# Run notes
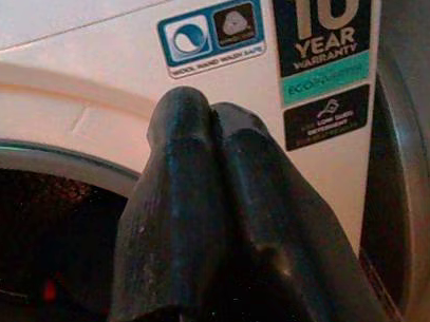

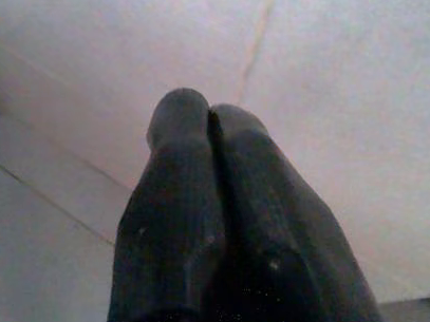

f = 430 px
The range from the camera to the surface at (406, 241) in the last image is 13.8 in.
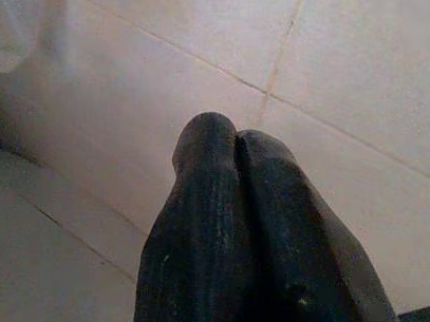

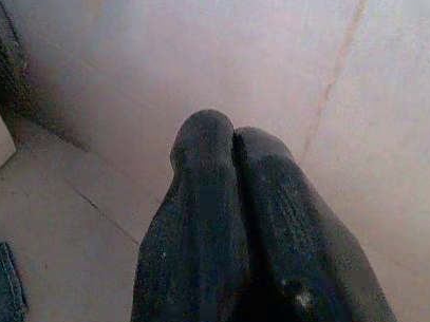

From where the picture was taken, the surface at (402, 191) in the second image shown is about 11.7 in away.
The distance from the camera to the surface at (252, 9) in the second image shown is 8.9 in.
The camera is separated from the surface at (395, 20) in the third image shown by 9.6 in.
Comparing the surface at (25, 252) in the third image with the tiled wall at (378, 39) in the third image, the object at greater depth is the surface at (25, 252) in the third image.
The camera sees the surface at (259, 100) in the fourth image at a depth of 17.2 in.
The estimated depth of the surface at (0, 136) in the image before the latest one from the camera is 33.4 in.
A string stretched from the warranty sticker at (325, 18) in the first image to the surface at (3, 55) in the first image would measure 6.2 in.
